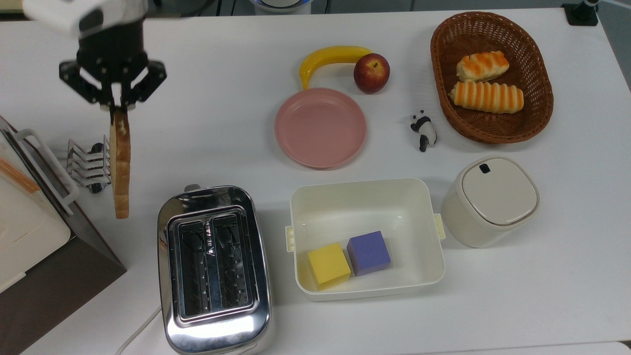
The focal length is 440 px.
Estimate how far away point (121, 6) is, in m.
0.47
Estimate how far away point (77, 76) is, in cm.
55.6
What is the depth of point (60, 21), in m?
0.43
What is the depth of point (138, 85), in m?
0.62
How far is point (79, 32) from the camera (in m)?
0.45
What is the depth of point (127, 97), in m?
0.60
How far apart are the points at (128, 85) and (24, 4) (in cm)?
15.8
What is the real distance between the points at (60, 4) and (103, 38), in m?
0.07
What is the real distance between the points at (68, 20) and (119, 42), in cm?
8.0
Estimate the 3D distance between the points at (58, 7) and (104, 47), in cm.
7.6
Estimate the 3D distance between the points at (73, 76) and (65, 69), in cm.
1.1
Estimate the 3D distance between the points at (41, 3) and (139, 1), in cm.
9.5
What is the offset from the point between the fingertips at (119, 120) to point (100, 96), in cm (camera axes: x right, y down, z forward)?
-0.4, -2.5, -4.8
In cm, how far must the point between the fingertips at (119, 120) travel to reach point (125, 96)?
5.6
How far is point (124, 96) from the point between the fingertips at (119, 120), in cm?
5.6
